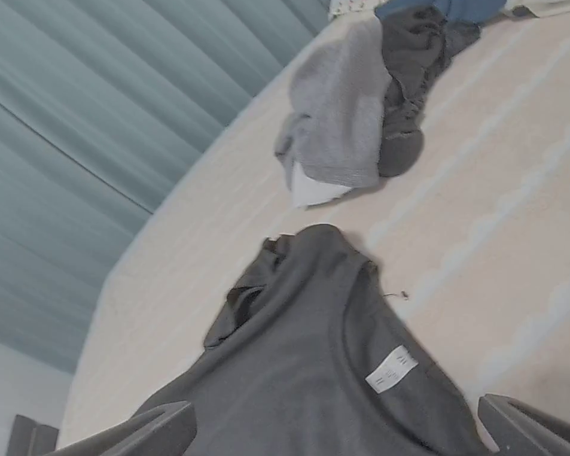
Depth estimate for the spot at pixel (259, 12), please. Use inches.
From where the picture was taken, the spot at pixel (259, 12) is about 49.4in away.
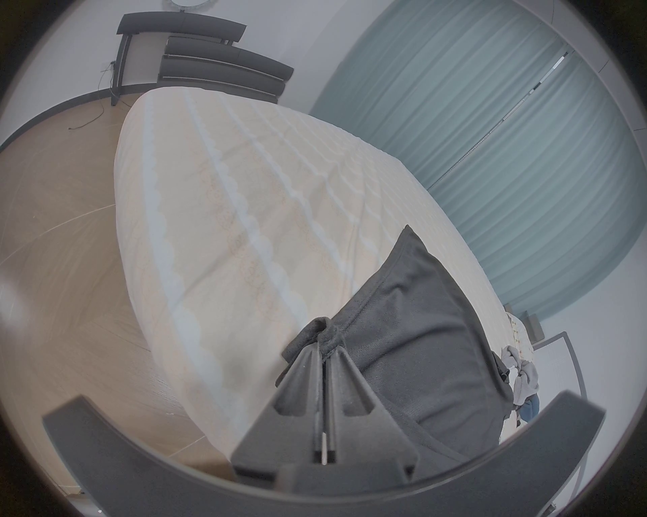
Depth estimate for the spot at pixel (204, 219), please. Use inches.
From where the picture was taken, the spot at pixel (204, 219) is about 5.1in away.
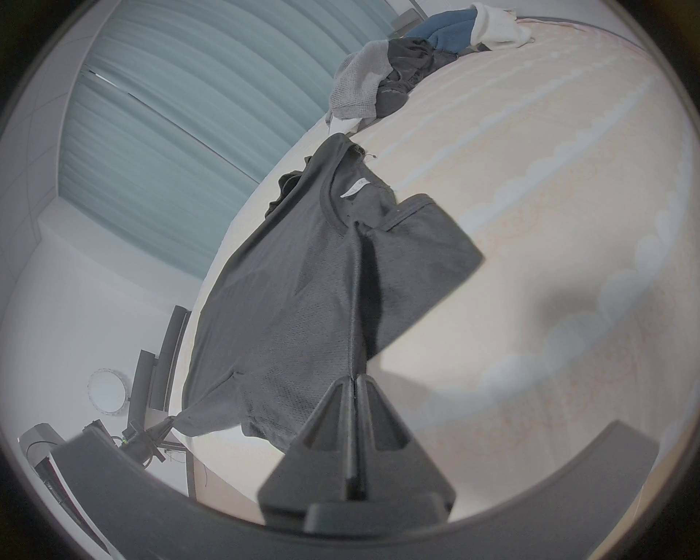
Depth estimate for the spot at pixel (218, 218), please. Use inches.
From where the picture was taken, the spot at pixel (218, 218) is about 61.5in away.
